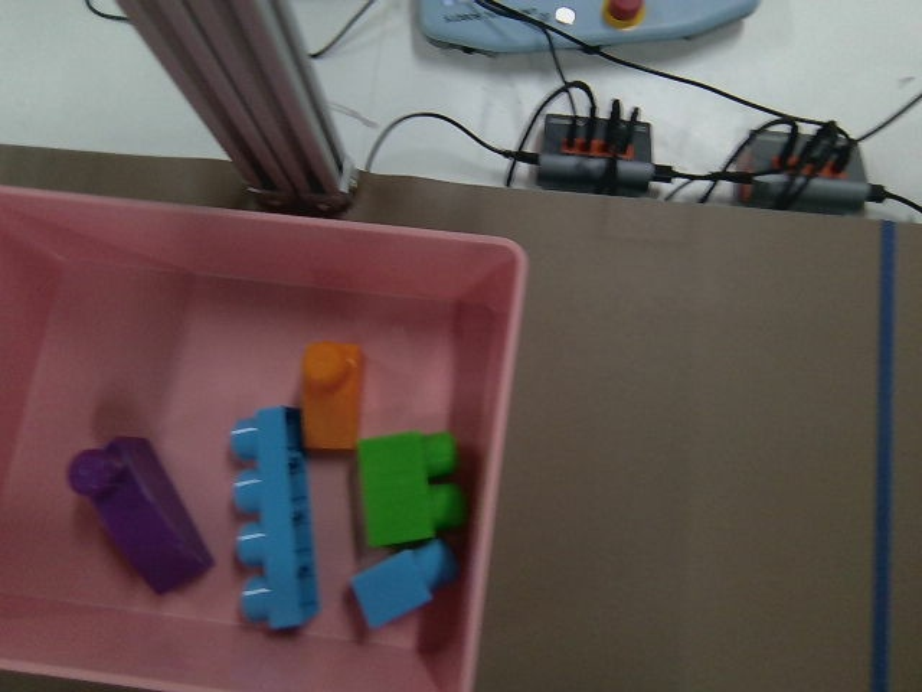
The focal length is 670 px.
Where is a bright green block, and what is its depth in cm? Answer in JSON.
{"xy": [408, 508], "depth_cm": 38.9}
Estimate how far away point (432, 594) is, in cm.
40.9
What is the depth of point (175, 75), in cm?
32.1
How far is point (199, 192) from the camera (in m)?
0.464
